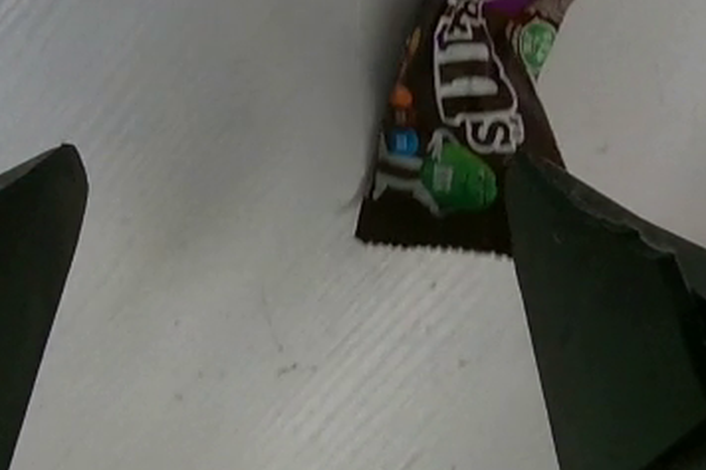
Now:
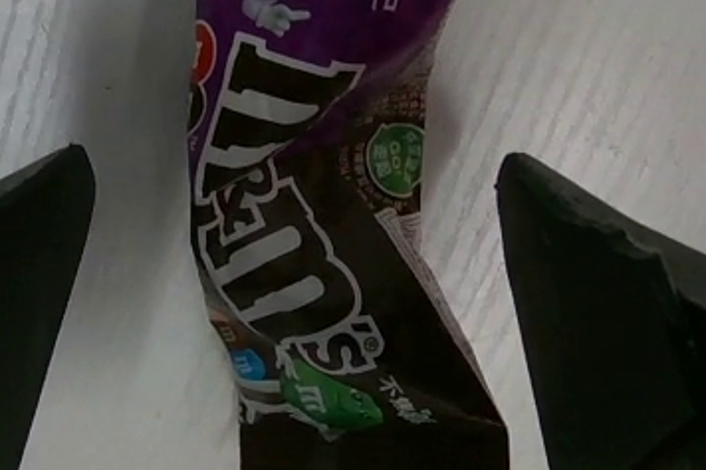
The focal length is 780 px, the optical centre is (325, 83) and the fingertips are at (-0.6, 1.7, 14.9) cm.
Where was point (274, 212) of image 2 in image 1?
[478, 34]
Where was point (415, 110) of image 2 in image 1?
[558, 16]
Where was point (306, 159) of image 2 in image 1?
[494, 16]
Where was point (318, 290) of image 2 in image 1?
[492, 88]
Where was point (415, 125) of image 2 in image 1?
[552, 27]
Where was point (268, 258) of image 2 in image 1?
[468, 58]
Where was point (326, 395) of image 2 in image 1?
[456, 176]
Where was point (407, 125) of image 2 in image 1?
[548, 25]
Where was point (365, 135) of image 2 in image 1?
[524, 21]
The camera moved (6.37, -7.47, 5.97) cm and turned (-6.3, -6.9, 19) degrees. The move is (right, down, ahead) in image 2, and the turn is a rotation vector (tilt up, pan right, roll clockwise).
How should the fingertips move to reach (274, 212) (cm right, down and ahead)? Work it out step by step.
In image 1: (478, 34)
Lens distortion: small
Without the rotation = (478, 34) rotated by (6.3, 6.9, -19) degrees = (540, -120)
Parallax in y = -120 - 212 = -332 px
Pixels from centre = -120 - 83 = -203 px
Depth = (focal length · move down - pixels from centre · move ahead) / parallax = (780 · (-7.47) - (-203) · 5.97) / (-332) = (-5826.6 - (-1211.91)) / (-332) = -4614.69 / (-332) = 13.9 cm
Right of the camera = (x - centre x) · depth / focal length = (274 - 325) · 13.9 / 780 = -0.9 cm
Down from the camera = (y - centre y) · depth / focal length = (212 - 83) · 13.9 / 780 = 2.3 cm
Offset = (right, down, depth) - fingertips = (-0.9, 2.3, 13.9) - (-0.6, 1.7, 14.9) = (-0.3, 0.6, -1.0) cm
Between the fingers? yes
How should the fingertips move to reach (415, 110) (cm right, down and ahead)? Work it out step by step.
In image 1: (558, 16)
Lens distortion: small
Without the rotation = (558, 16) rotated by (6.3, 6.9, -19) degrees = (617, -169)
Parallax in y = -169 - 110 = -279 px
Pixels from centre = -169 - 83 = -252 px
Depth = (focal length · move down - pixels from centre · move ahead) / parallax = (780 · (-7.47) - (-252) · 5.97) / (-279) = (-5826.6 - (-1504.44)) / (-279) = -4322.16 / (-279) = 15.5 cm
Right of the camera = (x - centre x) · depth / focal length = (415 - 325) · 15.5 / 780 = 1.8 cm
Down from the camera = (y - centre y) · depth / focal length = (110 - 83) · 15.5 / 780 = 0.5 cm
Offset = (right, down, depth) - fingertips = (1.8, 0.5, 15.5) - (-0.6, 1.7, 14.9) = (2.4, -1.2, 0.6) cm
Between the fingers? maybe
